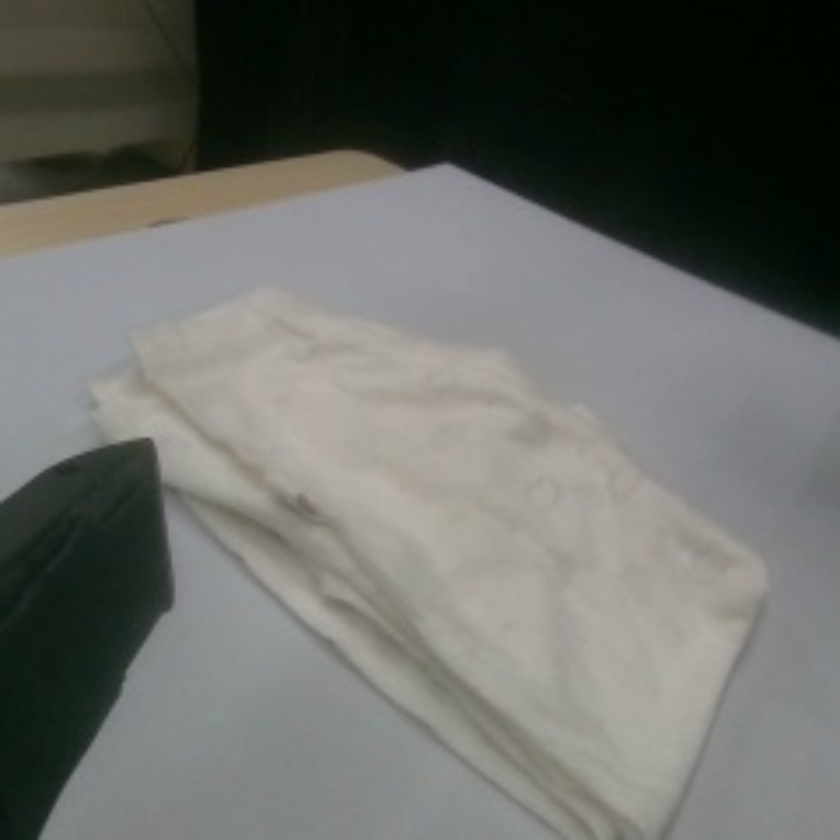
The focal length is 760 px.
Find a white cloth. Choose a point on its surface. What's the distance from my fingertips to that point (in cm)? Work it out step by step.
Where the fingertips would meet: at (506, 470), depth ≈ 11.4 cm
White cloth: at (432, 505), depth ≈ 27.7 cm
Ahead = object depth − fingertip depth = 27.7 − 11.4 = 16.3 cm
Right of the fingertips ≈ -1.3 cm
Down from the fingertips ≈ 2.3 cm
Distance = √(ahead² + right² + down²) = √(16.3² + (-1.3)² + 2.3²) = 16.5 cm
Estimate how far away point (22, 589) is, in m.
0.065
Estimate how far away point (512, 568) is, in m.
0.264
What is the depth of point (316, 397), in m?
0.317
